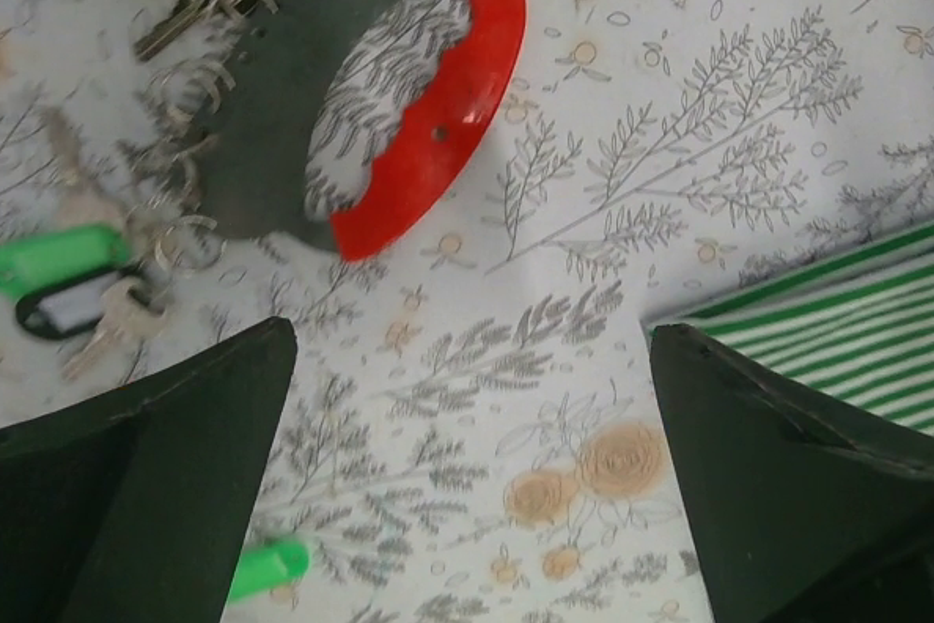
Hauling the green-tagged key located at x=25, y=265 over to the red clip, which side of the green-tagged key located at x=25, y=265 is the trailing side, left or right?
left
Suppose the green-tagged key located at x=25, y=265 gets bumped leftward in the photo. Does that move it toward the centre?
no
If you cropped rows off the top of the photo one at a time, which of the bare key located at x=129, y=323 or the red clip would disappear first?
the red clip
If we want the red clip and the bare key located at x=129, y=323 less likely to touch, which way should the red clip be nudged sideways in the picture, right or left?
right
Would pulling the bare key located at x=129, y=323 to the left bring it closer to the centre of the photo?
no
